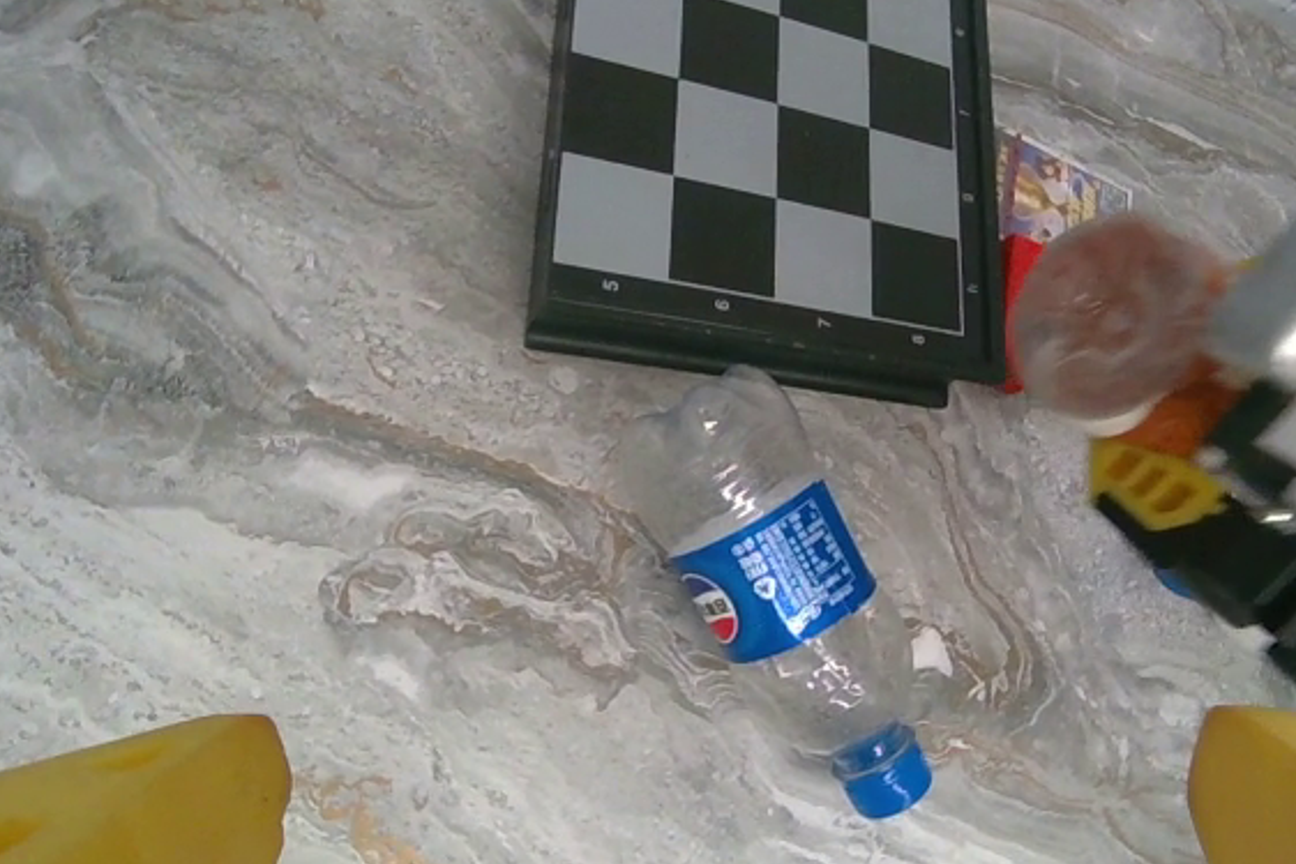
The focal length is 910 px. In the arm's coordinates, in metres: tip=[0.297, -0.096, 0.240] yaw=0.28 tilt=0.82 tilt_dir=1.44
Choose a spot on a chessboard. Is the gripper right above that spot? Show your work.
Chessboard: pixel (769, 173)
Spot straight below the gripper: (464, 710)
Offset right in the image ≈ 0.089 m
Offset up in the image ≈ 0.190 m
Image right, in the arm's axes = (cos(yaw), sin(yaw)) = (cos(0.28), sin(0.28)) = (0.961, 0.276)
Image up, in the arm's axes = (-sin(yaw), cos(yaw)) = (-0.276, 0.961)
Move = offset right · image right + offset up · image up = 0.089 · (0.961, 0.276) + 0.190 · (-0.276, 0.961) = (0.033, 0.207) m
Target = tip + move = (0.297, -0.096) + (0.033, 0.207) = (0.330, 0.111) m
Distance to move = √(0.033² + 0.207²) = 0.210 m
Lined up (within 0.02 m)? 0.210 ≥ 0.02, so no
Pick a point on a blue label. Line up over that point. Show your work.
Blue label: pixel (789, 572)
Spot straight below the gripper: (464, 710)
Offset right in the image ≈ 0.089 m
Offset up in the image ≈ 0.042 m
Image right, in the arm's axes = (cos(yaw), sin(yaw)) = (cos(0.28), sin(0.28)) = (0.961, 0.276)
Image up, in the arm's axes = (-sin(yaw), cos(yaw)) = (-0.276, 0.961)
Move = offset right · image right + offset up · image up = 0.089 · (0.961, 0.276) + 0.042 · (-0.276, 0.961) = (0.074, 0.065) m
Target = tip + move = (0.297, -0.096) + (0.074, 0.065) = (0.371, -0.031) m
Distance to move = √(0.074² + 0.065²) = 0.098 m
Lined up before the move (within 0.02 m)? 0.098 ≥ 0.02, so no
